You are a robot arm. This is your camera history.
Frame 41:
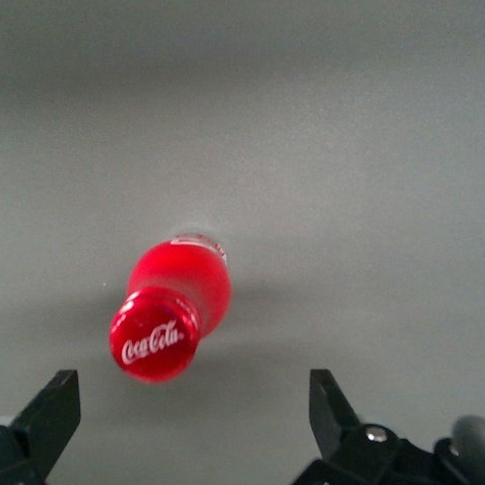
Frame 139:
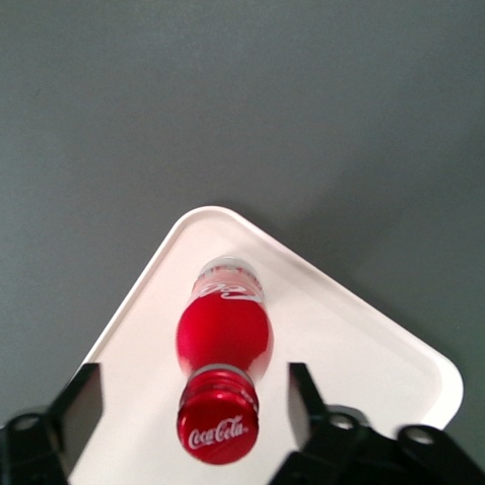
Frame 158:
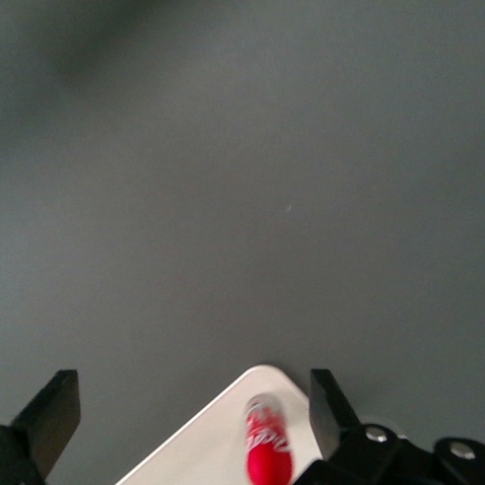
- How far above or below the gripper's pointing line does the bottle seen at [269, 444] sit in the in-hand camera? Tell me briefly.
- Just 193mm down.
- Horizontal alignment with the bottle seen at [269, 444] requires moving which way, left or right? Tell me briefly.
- Right, no doubt.
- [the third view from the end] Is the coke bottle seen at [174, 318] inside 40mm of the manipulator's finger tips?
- yes
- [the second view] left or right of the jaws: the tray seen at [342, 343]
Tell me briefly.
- Hmm, right.
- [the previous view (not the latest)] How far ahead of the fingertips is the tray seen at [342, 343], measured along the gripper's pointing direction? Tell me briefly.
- Roughly 154mm.
